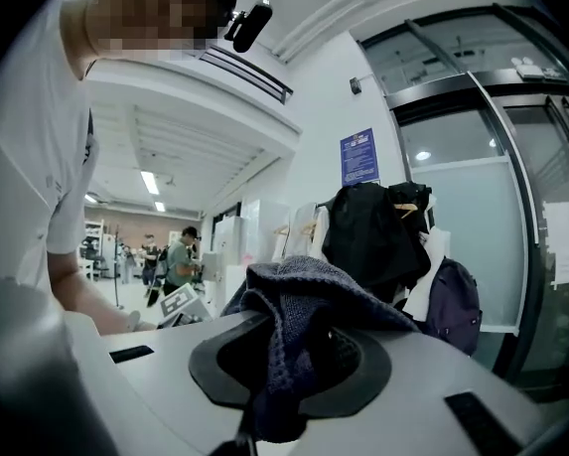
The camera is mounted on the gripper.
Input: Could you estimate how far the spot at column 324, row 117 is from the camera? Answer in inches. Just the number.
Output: 53.1
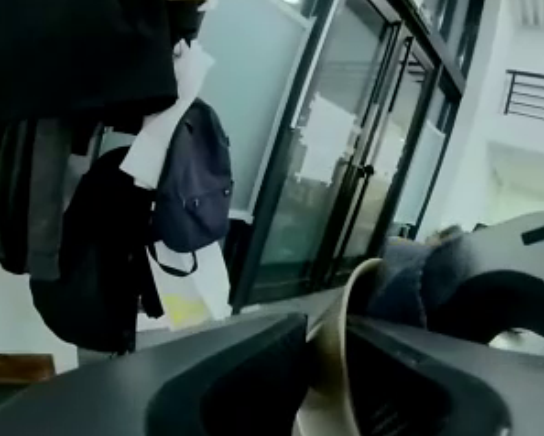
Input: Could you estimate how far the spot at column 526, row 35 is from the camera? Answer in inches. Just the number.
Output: 105.0
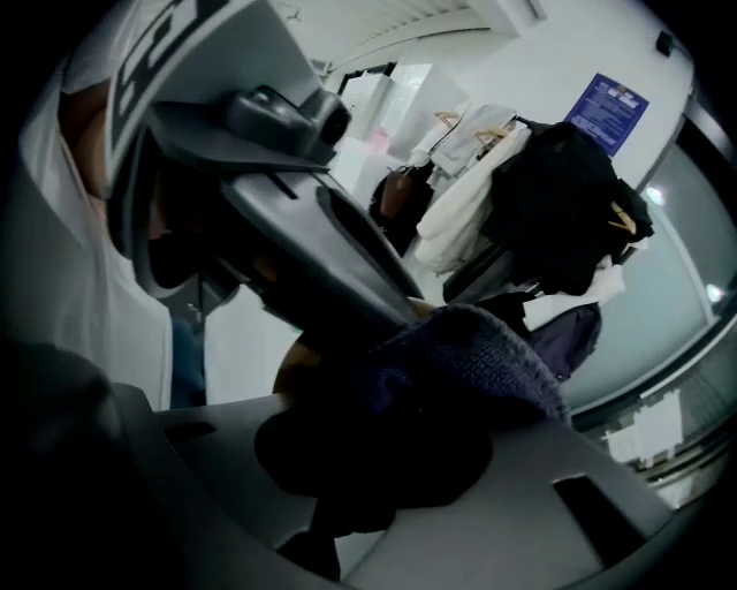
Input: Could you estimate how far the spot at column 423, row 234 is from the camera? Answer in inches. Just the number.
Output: 27.8
